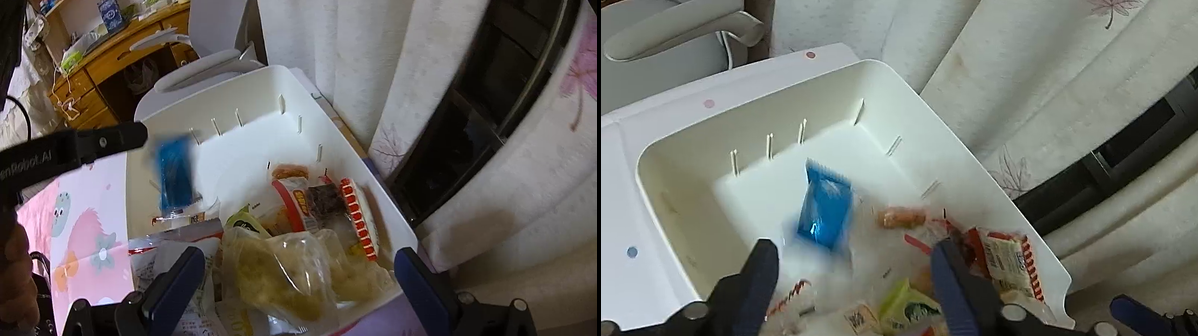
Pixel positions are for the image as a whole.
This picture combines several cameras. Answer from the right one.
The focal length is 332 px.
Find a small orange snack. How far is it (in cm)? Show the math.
Position in the image: (902, 218)
Edge pixels: (876, 218), (929, 218)
Apparent size = 929 − 876 = 53 px
Actual size ≈ 5.1 cm
Distance = focal length × actual size ÷ apparent size = 332 × 5.1 ÷ 53 = 31.9 cm
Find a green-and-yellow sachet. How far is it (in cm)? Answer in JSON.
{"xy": [907, 306], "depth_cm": 21.4}
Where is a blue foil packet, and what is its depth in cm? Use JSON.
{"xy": [826, 214], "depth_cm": 27.7}
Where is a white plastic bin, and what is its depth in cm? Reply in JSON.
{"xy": [933, 148], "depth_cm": 31.3}
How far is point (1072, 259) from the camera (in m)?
0.286
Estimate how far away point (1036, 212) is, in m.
0.516
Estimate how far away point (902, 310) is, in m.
0.210
